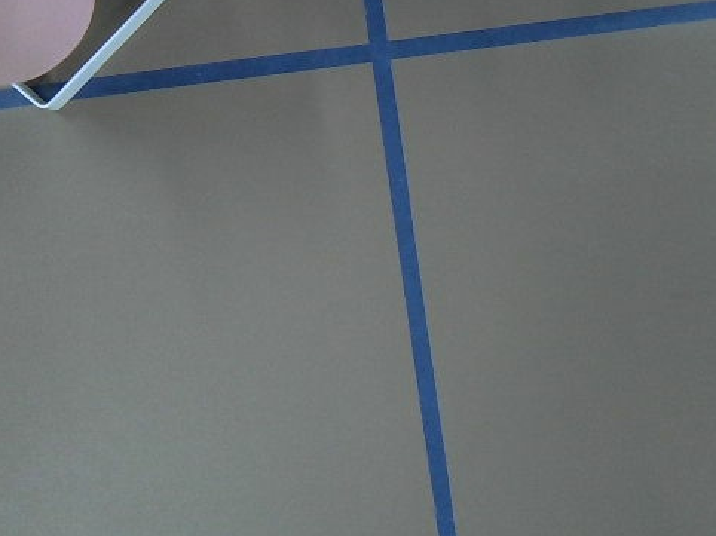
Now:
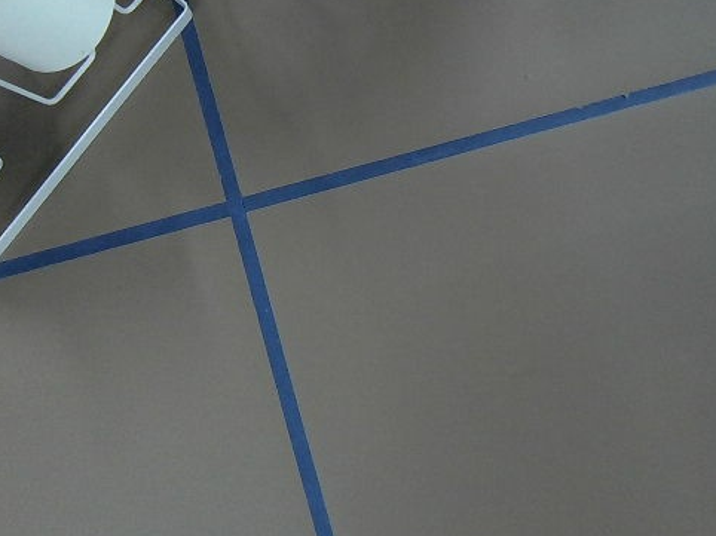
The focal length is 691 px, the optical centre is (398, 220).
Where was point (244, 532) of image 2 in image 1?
[343, 419]
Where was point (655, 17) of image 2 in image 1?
out of view
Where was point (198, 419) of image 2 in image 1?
[307, 290]
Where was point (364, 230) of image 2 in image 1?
[526, 102]
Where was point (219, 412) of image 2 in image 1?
[331, 285]
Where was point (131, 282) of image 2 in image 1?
[248, 123]
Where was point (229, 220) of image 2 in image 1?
[370, 66]
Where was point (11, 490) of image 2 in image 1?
[91, 338]
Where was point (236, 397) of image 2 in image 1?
[353, 272]
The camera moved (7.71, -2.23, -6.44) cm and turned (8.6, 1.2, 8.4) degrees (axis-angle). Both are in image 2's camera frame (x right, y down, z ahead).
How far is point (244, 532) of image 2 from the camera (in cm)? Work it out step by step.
Match in image 1: (343, 419)
Lens distortion: small
Corrected for the turn = (343, 419) rotated by (-8.6, -1.2, -8.4) degrees = (364, 545)
Shift in x = 364 - 244 = 120 px
Pixels from centre = 364 - 398 = -34 px
Depth = (focal length · move right - pixels from centre · move ahead) / shift = (691 · 7.71 - (-34) · (-6.44)) / 120 = (5327.61 - 218.96) / 120 = 5108.65 / 120 = 42.6 cm
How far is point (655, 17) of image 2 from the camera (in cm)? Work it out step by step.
Match in image 1: out of view, so can't triangulate
Depth ≈ 47.1 cm
